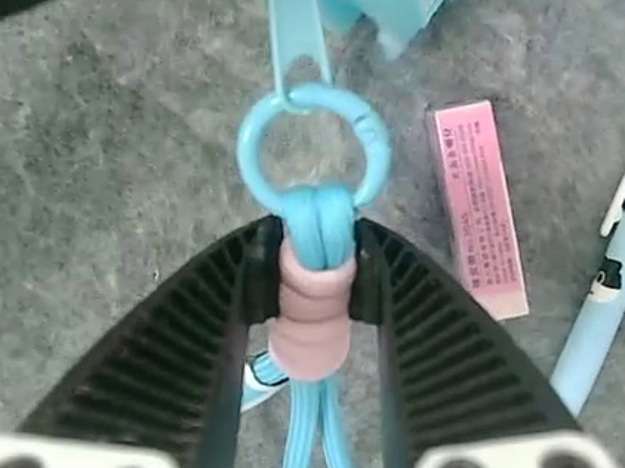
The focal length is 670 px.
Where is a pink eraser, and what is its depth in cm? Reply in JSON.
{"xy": [470, 169], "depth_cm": 17.8}
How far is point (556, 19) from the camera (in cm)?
19.0
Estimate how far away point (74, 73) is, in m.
0.184
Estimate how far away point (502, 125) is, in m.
0.192
